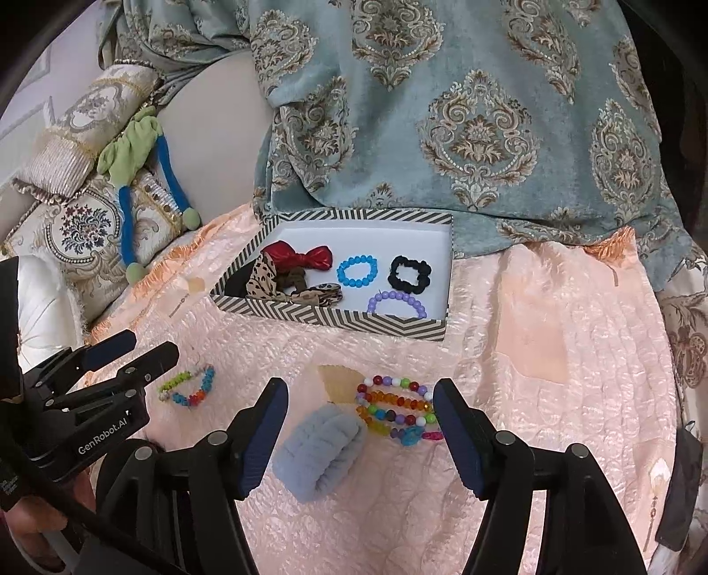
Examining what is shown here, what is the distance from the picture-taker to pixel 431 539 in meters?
0.145

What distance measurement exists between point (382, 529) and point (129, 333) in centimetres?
25.7

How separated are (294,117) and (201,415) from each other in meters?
0.518

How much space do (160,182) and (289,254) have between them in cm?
73.7

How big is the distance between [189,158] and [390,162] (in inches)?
24.97

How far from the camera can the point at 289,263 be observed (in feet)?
1.232

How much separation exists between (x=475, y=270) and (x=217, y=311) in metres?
0.380

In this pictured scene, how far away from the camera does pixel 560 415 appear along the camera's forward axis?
7.57 inches

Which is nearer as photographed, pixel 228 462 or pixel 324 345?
pixel 228 462

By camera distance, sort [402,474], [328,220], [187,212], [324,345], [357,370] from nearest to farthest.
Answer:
[402,474] → [357,370] → [324,345] → [328,220] → [187,212]

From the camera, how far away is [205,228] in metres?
0.608

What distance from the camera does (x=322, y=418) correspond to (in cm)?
20.8

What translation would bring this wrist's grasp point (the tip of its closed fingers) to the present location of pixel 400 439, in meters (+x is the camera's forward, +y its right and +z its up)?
(0.083, 0.036, -0.070)

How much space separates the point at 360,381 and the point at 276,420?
178mm

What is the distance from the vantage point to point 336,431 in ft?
0.641

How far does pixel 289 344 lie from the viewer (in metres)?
0.314

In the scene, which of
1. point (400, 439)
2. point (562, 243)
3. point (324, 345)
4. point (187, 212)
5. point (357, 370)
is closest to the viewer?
point (400, 439)

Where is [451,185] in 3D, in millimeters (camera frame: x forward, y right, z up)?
(408, 160, 218)

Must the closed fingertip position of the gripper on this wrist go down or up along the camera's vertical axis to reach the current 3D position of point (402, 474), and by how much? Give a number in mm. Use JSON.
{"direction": "down", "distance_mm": 92}

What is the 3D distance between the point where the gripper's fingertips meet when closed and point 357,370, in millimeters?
150

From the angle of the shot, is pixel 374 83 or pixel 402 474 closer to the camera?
pixel 402 474

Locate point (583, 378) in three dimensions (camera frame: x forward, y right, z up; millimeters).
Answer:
(209, 242, -69)

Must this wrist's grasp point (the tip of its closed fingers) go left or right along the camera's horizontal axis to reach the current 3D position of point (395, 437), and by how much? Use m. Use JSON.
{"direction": "right", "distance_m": 0.032}

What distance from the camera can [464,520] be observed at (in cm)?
14.7

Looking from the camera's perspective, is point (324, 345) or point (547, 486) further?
point (324, 345)

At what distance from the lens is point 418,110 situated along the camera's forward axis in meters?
0.371

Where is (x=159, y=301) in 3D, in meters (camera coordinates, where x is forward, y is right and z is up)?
(0.428, -0.384, 0.023)
